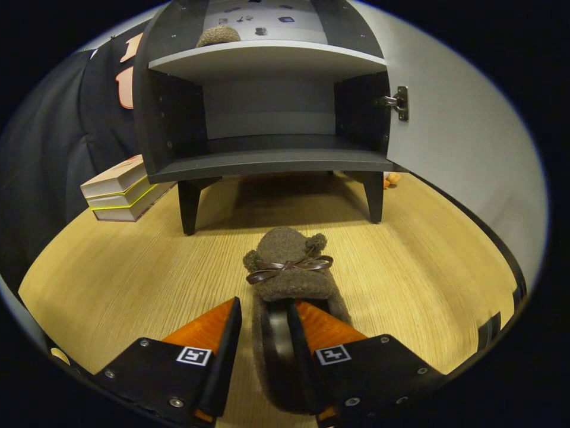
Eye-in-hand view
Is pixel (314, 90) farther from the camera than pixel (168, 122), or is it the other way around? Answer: pixel (314, 90)
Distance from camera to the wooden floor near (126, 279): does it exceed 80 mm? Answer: yes
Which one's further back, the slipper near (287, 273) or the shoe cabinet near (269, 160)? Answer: the shoe cabinet
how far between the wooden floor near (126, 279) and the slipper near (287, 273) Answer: 238 mm
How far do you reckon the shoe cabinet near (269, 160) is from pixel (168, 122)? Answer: 175 mm
